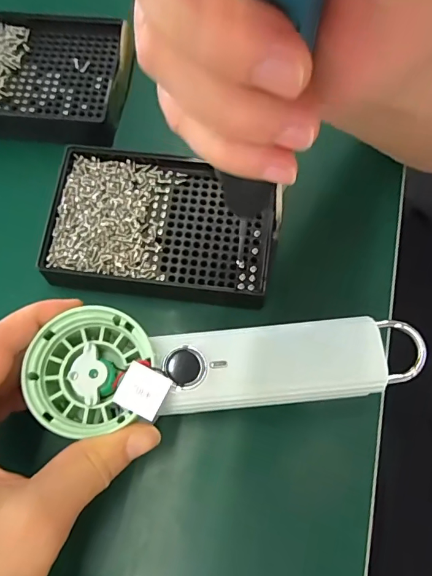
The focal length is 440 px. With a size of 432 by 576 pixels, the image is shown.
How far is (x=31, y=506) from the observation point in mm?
145

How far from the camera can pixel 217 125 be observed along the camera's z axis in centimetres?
14.5

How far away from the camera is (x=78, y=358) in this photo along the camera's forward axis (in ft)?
0.687

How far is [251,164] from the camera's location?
0.154 metres

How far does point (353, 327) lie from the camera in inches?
9.13

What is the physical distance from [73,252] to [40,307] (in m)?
0.061

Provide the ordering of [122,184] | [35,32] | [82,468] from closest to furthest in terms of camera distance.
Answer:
[82,468]
[122,184]
[35,32]

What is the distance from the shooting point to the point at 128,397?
0.186m

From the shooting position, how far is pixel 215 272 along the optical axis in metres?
0.266

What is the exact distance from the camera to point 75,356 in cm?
21.1

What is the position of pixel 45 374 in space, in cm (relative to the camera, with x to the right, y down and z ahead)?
(-8.3, 4.2, 20.5)

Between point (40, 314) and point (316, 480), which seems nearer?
point (40, 314)

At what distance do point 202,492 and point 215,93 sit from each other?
0.650 feet

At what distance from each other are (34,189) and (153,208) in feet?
0.519

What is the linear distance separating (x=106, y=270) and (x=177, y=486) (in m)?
0.132

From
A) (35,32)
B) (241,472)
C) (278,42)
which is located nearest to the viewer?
(278,42)

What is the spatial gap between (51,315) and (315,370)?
13.4cm

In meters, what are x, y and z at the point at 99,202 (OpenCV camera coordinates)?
(-0.072, -0.052, 0.274)

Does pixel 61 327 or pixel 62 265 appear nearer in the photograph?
pixel 61 327

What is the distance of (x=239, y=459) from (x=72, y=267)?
0.494ft

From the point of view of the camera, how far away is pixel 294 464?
0.821 feet

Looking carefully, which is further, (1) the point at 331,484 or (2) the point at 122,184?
(2) the point at 122,184

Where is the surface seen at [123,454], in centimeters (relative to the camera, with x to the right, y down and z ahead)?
(-4.1, 7.4, 18.4)
